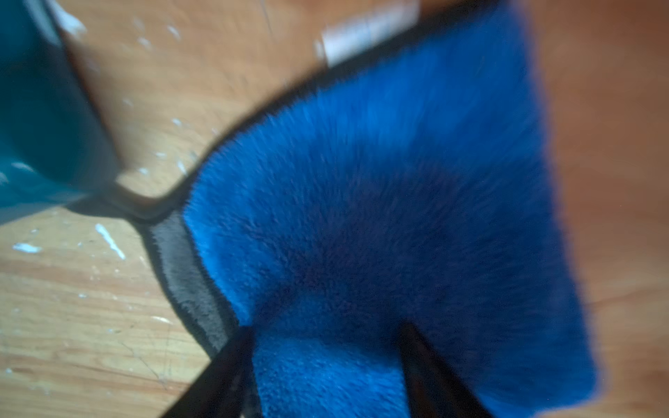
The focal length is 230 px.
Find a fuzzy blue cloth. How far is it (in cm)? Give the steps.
Position in the image: (368, 214)
Edges: (211, 277), (552, 202)
Size in the image = √((552 − 211)² + (277 − 202)²) = 349 px
Physical size ≈ 14.7 cm
Distance = focal length × physical size ÷ size in the image = 230 × 14.7 ÷ 349 = 9.7 cm
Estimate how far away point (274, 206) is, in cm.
9.5
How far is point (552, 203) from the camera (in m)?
0.096
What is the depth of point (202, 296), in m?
0.114
